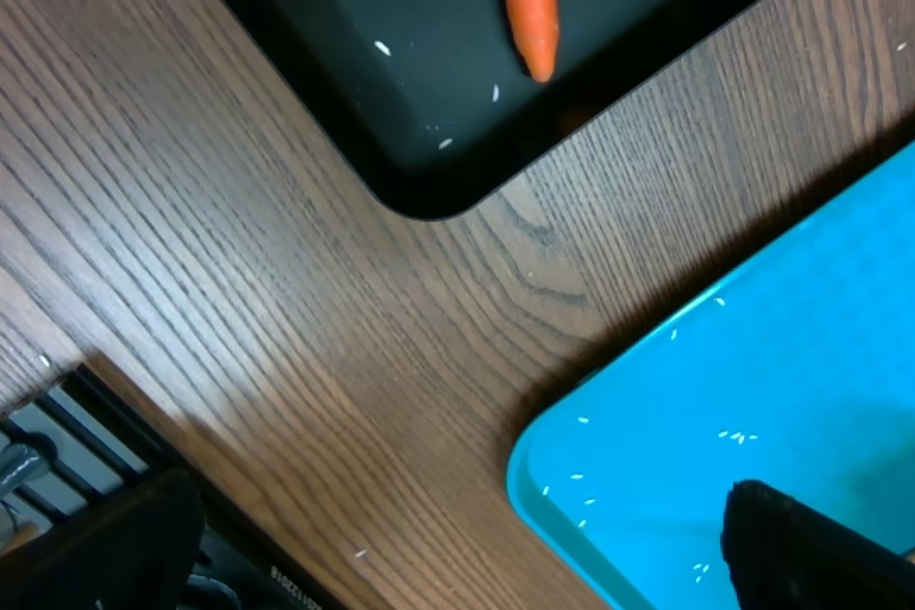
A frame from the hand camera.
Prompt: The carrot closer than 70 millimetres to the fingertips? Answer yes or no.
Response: no

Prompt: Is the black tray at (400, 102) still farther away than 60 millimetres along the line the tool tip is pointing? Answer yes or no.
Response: yes

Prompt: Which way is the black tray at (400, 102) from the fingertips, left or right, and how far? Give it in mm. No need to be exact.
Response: left 24

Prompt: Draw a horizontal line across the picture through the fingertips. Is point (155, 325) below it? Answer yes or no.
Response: no

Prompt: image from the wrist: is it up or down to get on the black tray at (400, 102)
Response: up

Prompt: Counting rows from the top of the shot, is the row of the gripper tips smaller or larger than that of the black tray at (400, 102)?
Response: larger

